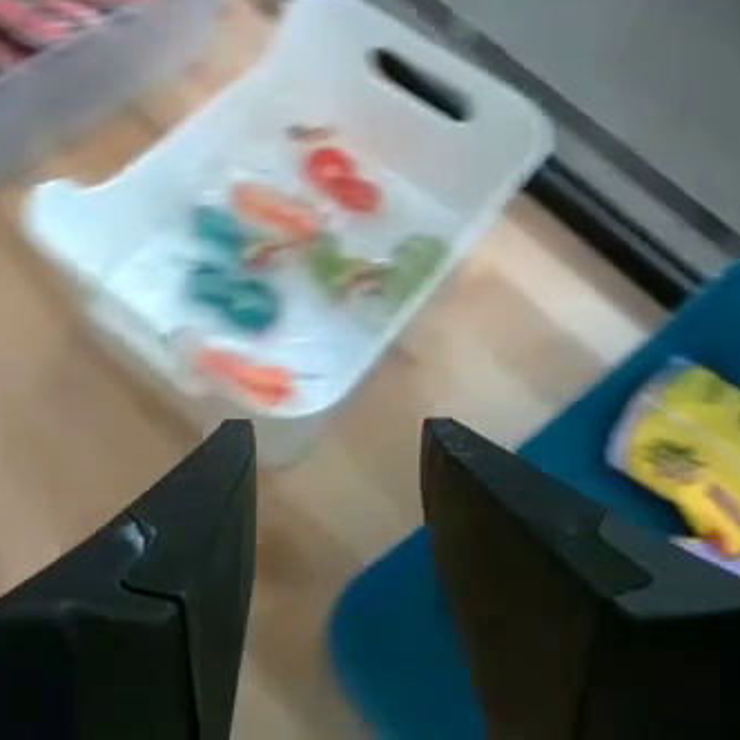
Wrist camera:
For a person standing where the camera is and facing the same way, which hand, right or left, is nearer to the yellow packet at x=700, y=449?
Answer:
right
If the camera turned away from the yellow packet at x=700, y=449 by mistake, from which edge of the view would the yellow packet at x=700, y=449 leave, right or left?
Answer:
right
